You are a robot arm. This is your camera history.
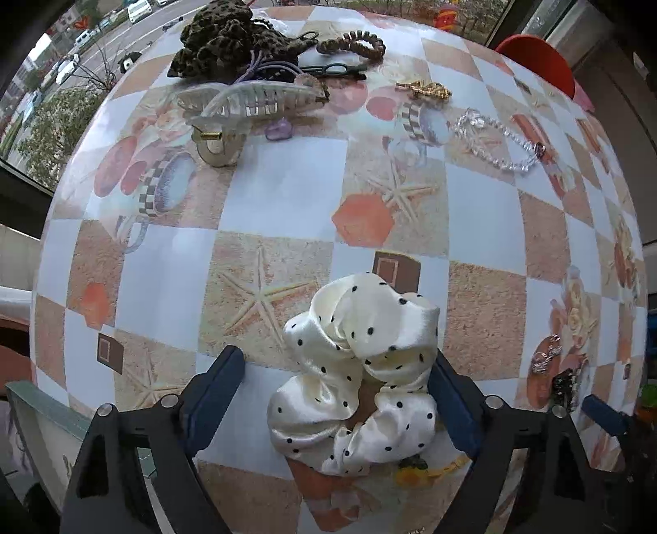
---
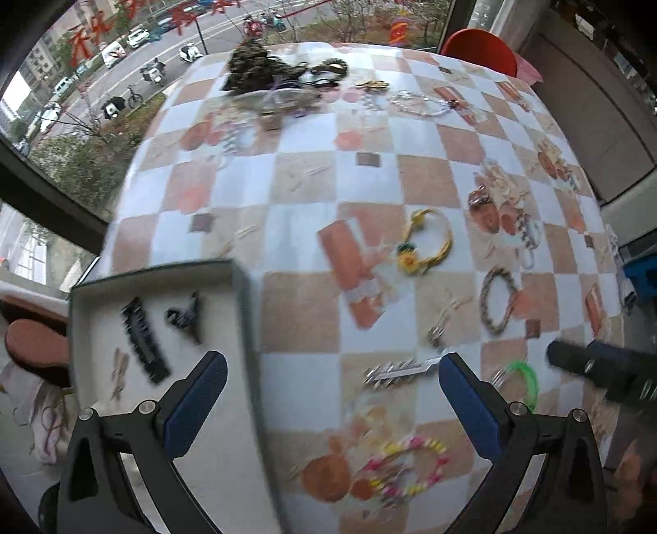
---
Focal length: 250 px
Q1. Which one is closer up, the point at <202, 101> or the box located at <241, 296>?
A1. The box located at <241, 296>.

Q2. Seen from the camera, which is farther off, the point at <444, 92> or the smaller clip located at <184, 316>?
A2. The point at <444, 92>.

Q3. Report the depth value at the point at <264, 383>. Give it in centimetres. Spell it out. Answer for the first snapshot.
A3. Eleven centimetres.

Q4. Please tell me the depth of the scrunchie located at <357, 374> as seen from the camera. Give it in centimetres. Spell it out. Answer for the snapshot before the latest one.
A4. Nine centimetres.

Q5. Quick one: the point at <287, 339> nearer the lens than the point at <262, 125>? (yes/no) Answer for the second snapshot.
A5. Yes.

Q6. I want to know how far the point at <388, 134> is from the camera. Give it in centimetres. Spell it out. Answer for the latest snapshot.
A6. Twenty-five centimetres.

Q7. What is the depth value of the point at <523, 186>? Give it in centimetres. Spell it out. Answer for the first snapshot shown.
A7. Fourteen centimetres.

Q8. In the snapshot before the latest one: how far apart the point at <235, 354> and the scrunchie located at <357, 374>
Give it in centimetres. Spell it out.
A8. Five centimetres.

